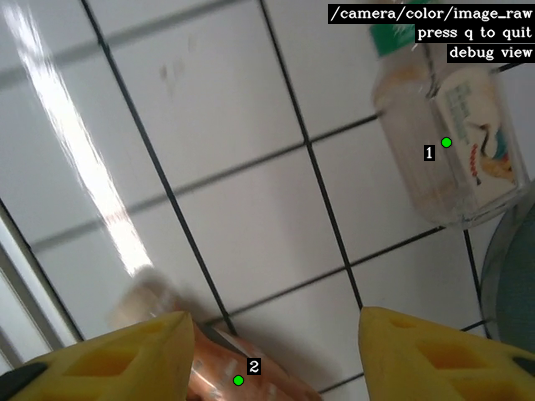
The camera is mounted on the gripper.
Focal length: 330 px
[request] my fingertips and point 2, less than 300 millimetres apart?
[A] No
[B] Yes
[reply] B
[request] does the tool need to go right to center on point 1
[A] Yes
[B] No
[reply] A
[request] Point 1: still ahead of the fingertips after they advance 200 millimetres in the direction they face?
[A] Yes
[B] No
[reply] B
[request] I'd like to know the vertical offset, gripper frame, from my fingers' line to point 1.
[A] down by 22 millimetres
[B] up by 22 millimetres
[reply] B
